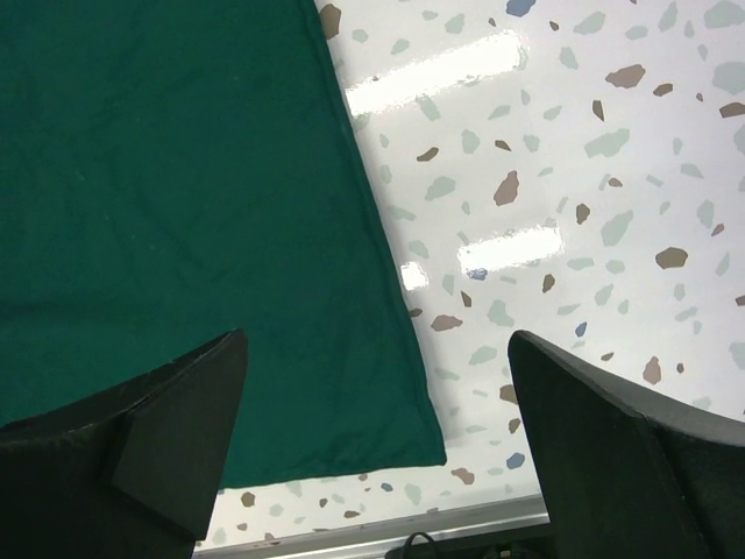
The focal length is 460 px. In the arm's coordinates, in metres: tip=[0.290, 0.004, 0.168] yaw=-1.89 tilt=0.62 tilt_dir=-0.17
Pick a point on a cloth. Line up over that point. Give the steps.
Cloth: at (187, 203)
Spot straight below the gripper: (404, 251)
Gap right in the image ≈ -0.144 m
Gap up in the image ≈ 0.030 m
Image right, in the arm's axes = (cos(yaw), sin(yaw)) = (cos(-1.89), sin(-1.89)) = (-0.314, -0.949)
Image up, in the arm's axes = (-sin(yaw), cos(yaw)) = (0.949, -0.314)
Move = gap right × image right + gap up × image up = -0.144 × (-0.314, -0.949) + 0.030 × (0.949, -0.314) = (0.074, 0.127) m
New position = tip + move = (0.290, 0.004) + (0.074, 0.127) = (0.364, 0.131) m
Length of the move = √(0.074² + 0.127²) = 0.147 m
Already lined up (within 0.02 m)? 0.147 ≥ 0.02, so no
